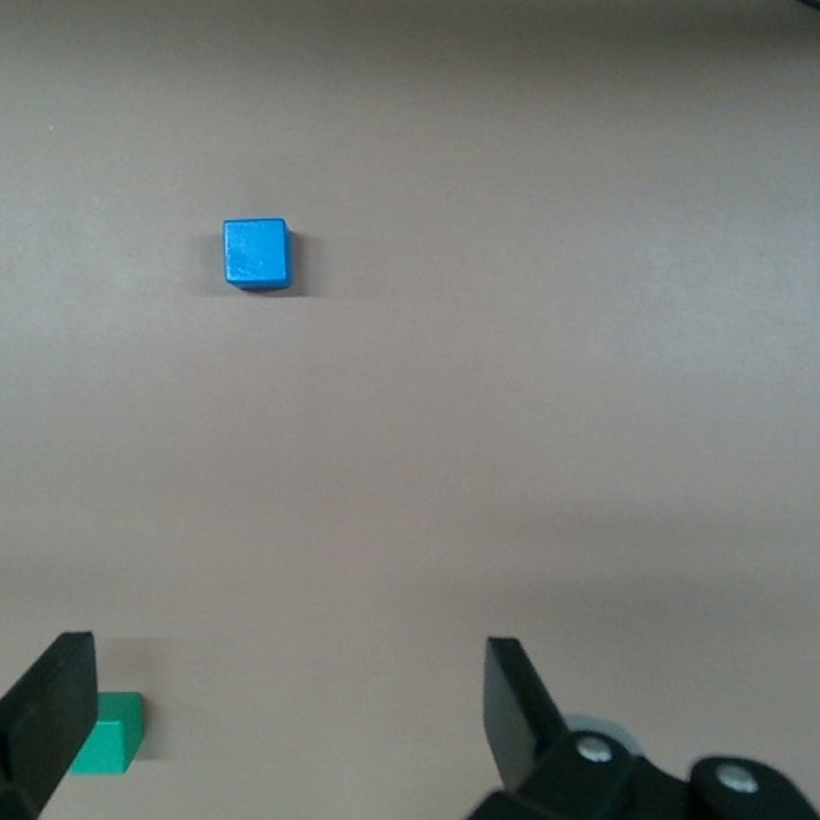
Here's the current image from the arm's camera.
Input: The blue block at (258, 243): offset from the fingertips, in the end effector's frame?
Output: 5.0 cm to the left, 15.0 cm up, 37.2 cm forward
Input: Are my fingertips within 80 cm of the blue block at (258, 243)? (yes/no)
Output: yes
